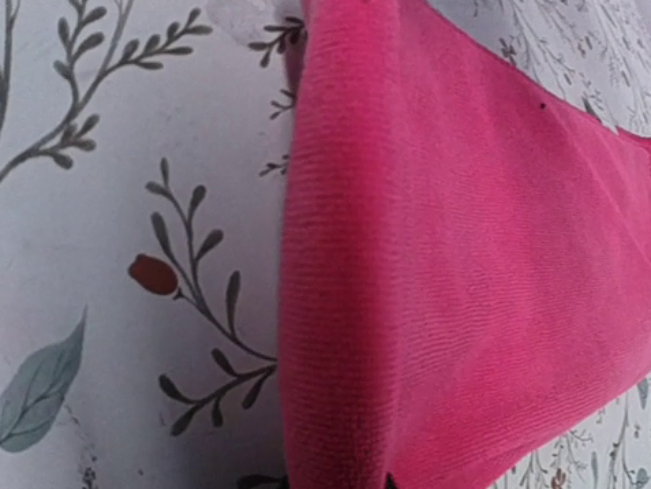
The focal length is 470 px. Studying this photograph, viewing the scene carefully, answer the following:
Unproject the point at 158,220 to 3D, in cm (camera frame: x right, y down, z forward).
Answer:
(-3.5, -0.5, 9.3)

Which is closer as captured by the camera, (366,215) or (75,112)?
(366,215)

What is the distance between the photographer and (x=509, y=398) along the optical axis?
0.451ft

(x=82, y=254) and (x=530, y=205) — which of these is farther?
(x=530, y=205)

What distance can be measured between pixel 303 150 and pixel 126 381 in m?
0.056

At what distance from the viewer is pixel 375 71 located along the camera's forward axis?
0.218 feet

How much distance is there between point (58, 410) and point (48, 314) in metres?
0.018

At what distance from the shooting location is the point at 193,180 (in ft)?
0.325

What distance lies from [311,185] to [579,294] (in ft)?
0.497

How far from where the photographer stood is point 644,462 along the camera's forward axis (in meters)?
0.220

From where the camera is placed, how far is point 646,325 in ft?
0.696

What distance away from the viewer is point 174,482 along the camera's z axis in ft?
0.274

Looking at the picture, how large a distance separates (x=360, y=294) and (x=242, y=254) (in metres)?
0.044

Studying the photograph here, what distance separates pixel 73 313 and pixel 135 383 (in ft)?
0.060

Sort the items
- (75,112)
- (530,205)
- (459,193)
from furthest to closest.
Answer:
(530,205)
(459,193)
(75,112)

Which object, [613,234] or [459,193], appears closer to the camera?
[459,193]

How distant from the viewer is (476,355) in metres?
0.130

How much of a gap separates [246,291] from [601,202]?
0.594 ft

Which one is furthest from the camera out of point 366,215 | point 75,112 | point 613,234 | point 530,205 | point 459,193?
point 613,234

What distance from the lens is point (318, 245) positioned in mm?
67

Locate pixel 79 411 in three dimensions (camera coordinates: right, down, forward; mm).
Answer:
(-47, 32, 77)

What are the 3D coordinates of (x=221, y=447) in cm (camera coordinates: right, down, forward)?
(-2.2, 4.3, 9.1)

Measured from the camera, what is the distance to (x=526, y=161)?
0.535 feet
